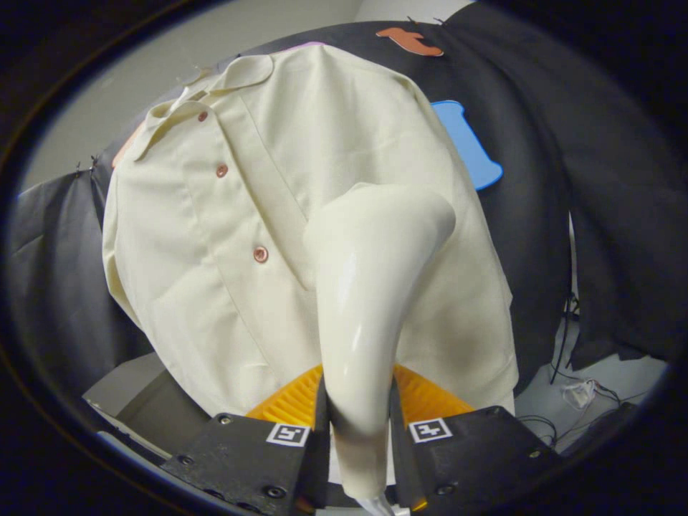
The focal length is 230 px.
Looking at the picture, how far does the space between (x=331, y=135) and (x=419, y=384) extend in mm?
204

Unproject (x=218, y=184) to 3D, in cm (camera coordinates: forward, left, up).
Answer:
(16.9, 10.7, 7.2)

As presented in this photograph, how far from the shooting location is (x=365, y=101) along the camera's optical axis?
0.164 m

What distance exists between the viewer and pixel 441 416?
2.71 inches

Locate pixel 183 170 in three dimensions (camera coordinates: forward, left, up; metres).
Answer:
(0.172, 0.156, 0.098)

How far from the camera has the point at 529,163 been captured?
0.439 meters

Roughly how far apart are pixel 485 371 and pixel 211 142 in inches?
13.57

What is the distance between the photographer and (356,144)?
169 millimetres

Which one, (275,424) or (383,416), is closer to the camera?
(275,424)

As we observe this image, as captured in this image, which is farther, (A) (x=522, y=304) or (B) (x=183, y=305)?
(A) (x=522, y=304)

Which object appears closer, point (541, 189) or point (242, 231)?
point (242, 231)

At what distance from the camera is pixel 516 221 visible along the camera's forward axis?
1.633ft

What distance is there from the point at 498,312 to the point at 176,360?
1.065 feet

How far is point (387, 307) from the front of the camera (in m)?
0.103

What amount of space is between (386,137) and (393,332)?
16.6cm

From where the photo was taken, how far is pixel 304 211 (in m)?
0.172

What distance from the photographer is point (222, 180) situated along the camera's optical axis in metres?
0.170
